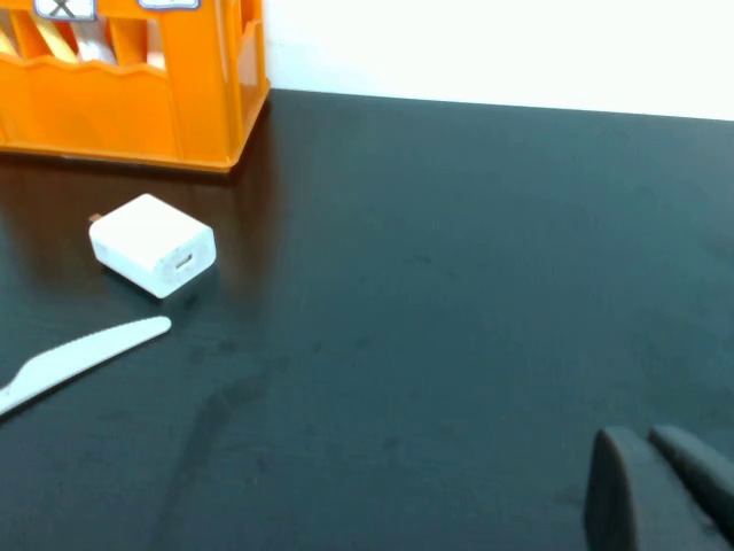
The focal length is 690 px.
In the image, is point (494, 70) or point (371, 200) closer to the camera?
point (371, 200)

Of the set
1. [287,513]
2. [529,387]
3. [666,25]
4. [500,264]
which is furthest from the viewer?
[666,25]

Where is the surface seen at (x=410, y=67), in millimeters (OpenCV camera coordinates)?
(38, -187, 583)

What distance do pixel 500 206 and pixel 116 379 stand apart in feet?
0.913

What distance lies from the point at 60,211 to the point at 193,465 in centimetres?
22.2

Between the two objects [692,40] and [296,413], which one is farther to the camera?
[692,40]

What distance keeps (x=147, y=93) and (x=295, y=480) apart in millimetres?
279

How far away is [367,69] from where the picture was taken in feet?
1.924

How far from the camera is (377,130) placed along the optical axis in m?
0.555

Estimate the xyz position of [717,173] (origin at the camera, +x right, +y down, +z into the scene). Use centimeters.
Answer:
(26.8, -8.9, 53.3)

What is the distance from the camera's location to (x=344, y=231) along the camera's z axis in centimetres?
46.0

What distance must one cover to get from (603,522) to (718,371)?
1.048 feet

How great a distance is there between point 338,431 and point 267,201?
0.196m

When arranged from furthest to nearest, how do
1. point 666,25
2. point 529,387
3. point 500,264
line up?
point 666,25, point 500,264, point 529,387

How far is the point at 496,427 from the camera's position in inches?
13.84

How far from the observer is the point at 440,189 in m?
0.500

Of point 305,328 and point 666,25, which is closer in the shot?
point 305,328

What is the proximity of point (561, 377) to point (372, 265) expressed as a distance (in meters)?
0.133

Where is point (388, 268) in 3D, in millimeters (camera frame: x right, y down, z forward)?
(15, -14, 435)

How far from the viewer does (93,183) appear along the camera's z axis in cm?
48.3

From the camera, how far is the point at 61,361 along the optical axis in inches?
14.41

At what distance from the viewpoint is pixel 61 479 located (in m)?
0.318

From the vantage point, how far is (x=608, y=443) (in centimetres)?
11.0
